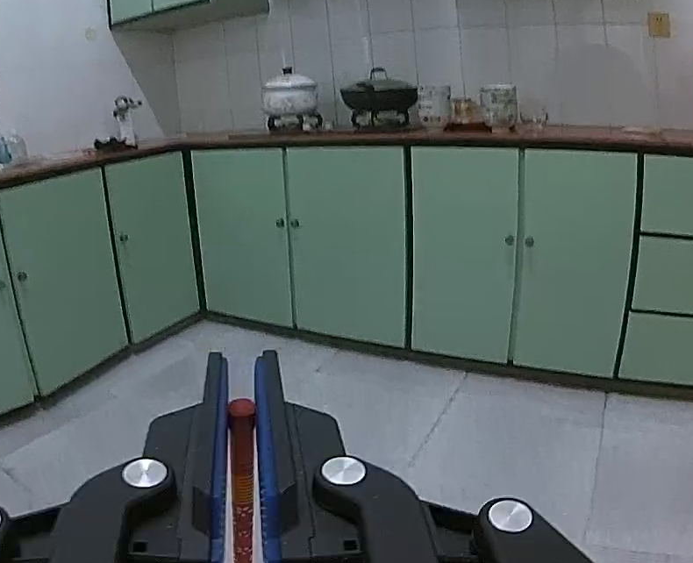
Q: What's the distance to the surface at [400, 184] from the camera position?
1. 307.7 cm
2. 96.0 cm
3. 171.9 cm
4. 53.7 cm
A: 3
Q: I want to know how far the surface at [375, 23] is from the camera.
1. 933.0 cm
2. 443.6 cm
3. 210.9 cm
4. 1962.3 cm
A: 3
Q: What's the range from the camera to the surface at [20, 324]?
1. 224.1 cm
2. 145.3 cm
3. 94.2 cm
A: 2
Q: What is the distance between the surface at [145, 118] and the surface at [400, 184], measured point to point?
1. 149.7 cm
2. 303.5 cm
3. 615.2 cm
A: 1
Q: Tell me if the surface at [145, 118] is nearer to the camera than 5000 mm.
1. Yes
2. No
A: 1
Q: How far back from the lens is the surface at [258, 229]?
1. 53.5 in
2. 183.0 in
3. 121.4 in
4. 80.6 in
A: 4
